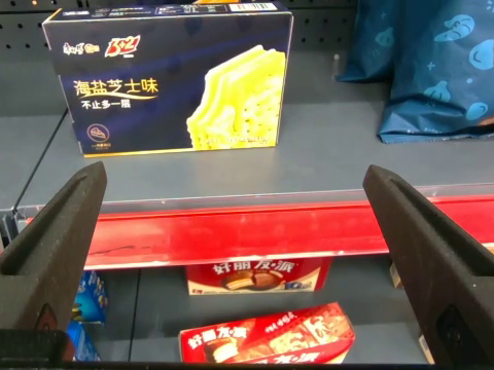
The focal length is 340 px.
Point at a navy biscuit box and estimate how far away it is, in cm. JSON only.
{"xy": [170, 70], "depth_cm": 25.1}
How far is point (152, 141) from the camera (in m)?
0.28
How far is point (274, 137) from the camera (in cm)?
28.4
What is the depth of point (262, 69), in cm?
25.5
